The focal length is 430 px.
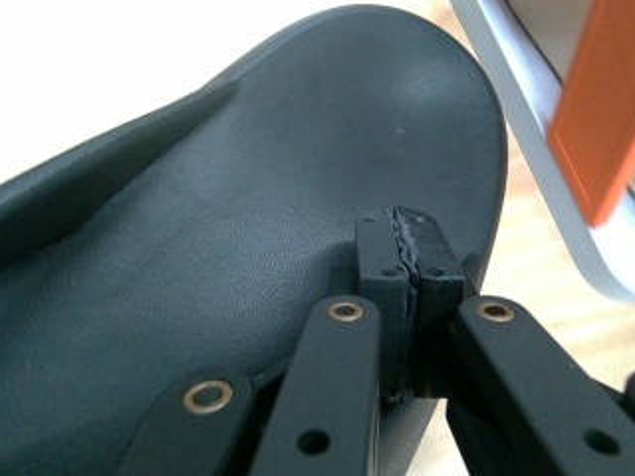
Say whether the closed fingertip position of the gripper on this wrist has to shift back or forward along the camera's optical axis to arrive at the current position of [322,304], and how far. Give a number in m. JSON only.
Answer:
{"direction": "back", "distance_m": 0.034}

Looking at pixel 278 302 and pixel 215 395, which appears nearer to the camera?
pixel 215 395

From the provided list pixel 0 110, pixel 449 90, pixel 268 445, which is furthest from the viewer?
pixel 449 90

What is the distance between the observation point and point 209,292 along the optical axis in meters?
0.10

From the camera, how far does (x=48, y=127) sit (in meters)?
0.13

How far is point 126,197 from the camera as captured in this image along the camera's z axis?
107mm

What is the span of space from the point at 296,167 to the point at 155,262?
46mm

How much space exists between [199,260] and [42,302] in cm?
3.4

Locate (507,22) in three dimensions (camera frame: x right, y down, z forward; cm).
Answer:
(7.4, -8.4, 16.2)

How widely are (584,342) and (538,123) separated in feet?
0.26

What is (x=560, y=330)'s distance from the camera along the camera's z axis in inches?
5.68

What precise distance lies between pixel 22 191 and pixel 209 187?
3.9 cm

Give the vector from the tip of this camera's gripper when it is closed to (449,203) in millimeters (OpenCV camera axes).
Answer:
(25, -13, 26)

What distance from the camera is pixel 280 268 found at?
0.369 ft

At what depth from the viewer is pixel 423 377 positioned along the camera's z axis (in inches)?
3.30

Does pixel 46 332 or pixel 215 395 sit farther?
pixel 46 332

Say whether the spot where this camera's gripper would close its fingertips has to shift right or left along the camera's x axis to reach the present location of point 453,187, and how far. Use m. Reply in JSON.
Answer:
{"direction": "right", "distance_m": 0.027}

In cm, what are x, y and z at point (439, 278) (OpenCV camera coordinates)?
(2.3, 0.8, 7.9)

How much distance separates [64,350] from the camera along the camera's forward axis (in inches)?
3.78

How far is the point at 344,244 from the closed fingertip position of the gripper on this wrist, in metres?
0.01

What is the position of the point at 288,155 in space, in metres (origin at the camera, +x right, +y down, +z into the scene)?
(-0.008, -0.024, 0.125)

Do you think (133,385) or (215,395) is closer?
(215,395)

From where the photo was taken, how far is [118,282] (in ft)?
0.33

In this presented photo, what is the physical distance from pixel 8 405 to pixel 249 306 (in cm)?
5.1

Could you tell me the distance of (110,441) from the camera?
93 millimetres

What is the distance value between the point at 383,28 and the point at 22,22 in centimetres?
11.3

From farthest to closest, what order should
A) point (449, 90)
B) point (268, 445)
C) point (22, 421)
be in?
1. point (449, 90)
2. point (22, 421)
3. point (268, 445)
